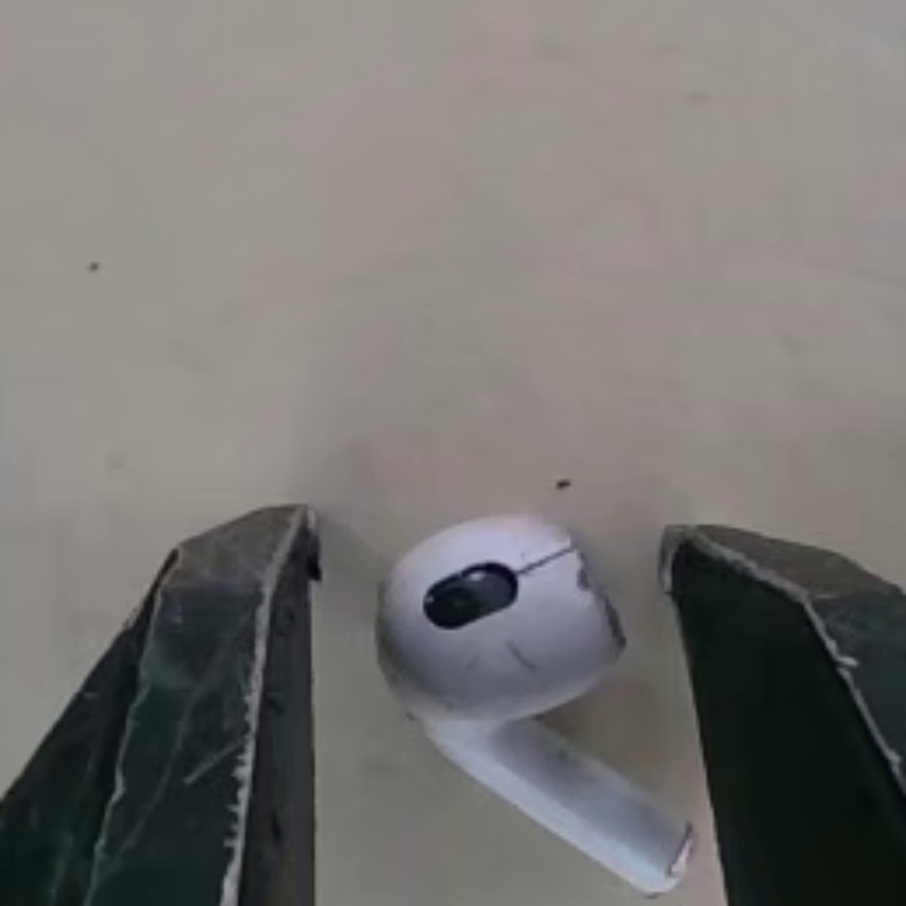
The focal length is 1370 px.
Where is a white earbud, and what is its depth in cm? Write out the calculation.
Pixel: (494, 631)
Edges: (443, 532), (612, 870)
Apparent size = √((612 - 443)² + (870 - 532)²) = 378 px
Physical size ≈ 2.9 cm
Distance = focal length × physical size / apparent size = 1370 × 2.9 / 378 = 10.5 cm
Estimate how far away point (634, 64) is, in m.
0.11
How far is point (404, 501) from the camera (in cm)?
11.0
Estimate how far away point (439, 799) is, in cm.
11.3
